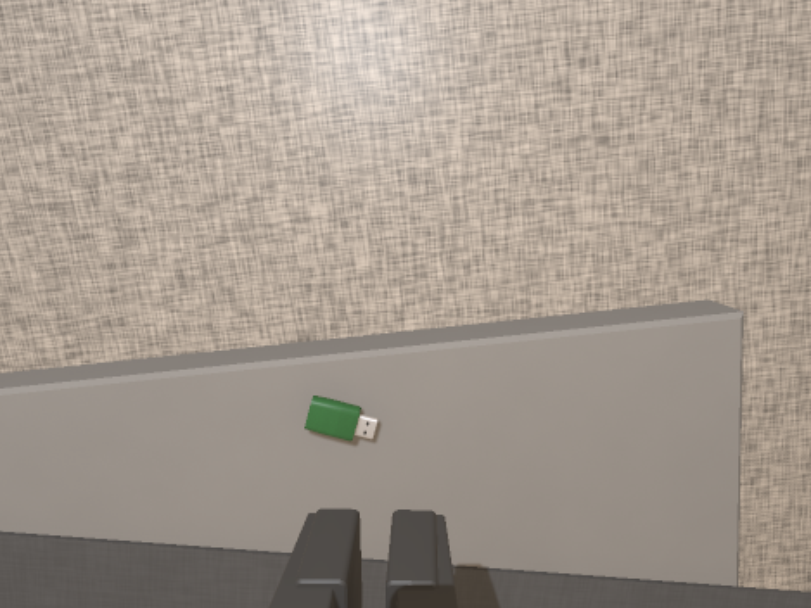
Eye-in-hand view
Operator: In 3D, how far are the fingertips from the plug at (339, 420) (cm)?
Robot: 7.7 centimeters
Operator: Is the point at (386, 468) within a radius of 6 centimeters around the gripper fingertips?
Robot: No
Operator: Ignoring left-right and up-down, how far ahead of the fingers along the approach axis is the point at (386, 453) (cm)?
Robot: 7.9 centimeters
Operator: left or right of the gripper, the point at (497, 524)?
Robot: Right
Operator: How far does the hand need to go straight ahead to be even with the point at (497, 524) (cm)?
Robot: 7.8 centimeters
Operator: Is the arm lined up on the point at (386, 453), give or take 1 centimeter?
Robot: No
